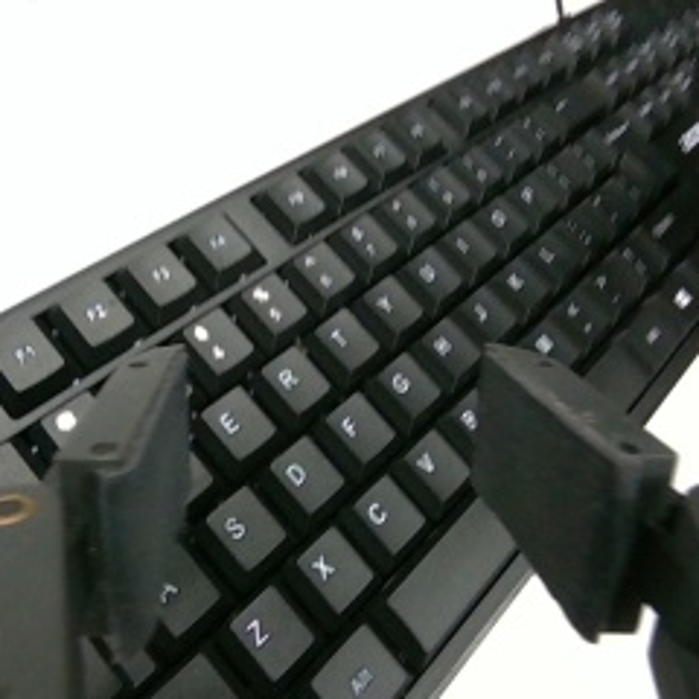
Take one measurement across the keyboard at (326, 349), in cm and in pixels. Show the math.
Real size ≈ 12.9 cm
Endpoints: (242, 189), (476, 635)
Size in the image = √((476 − 242)² + (635 − 189)²) = 504 px
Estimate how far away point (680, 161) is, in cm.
24.6
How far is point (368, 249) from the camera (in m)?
0.18
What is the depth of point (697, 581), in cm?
6.1
